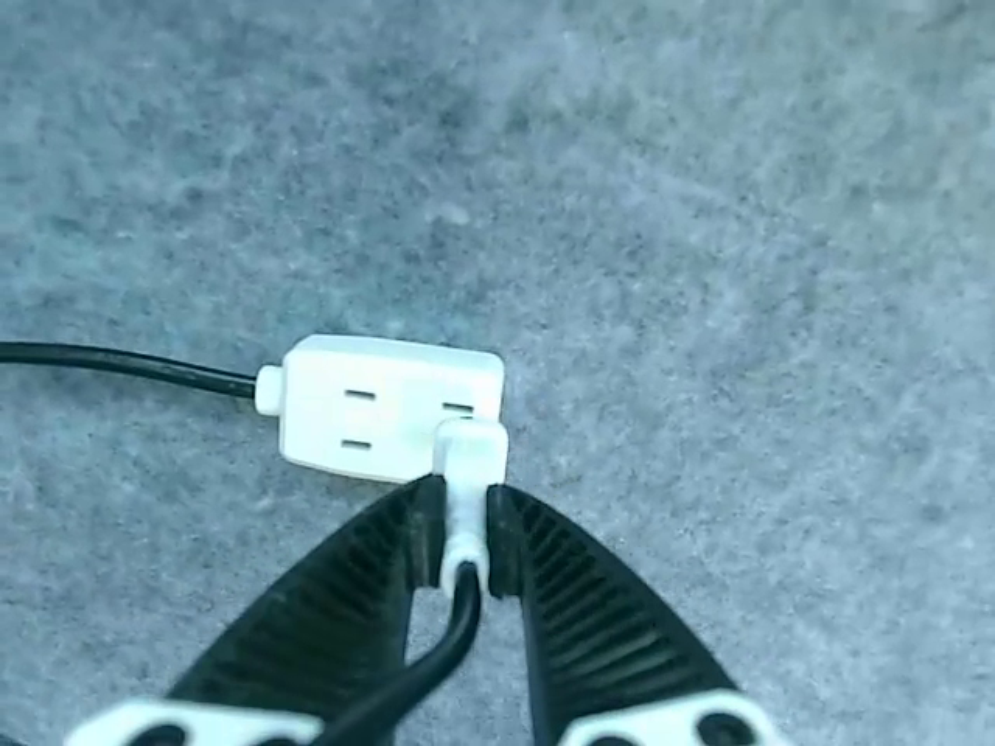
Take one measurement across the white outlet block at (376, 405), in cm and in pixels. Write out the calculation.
Physical size ≈ 3.2 cm
Endpoints: (368, 478), (385, 339)
Size in the image = √((385 − 368)² + (478 − 339)²) = 140 px
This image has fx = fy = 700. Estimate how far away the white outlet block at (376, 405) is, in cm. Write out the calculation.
Distance = focal length × physical size ÷ size in the image = 700 × 3.2 ÷ 140 = 16.0 cm
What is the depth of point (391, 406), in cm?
15.2
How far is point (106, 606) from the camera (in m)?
0.19
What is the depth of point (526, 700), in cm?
19.8
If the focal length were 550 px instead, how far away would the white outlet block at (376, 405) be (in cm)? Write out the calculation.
Distance = focal length × physical size ÷ size in the image = 550 × 3.2 ÷ 140 = 12.6 cm
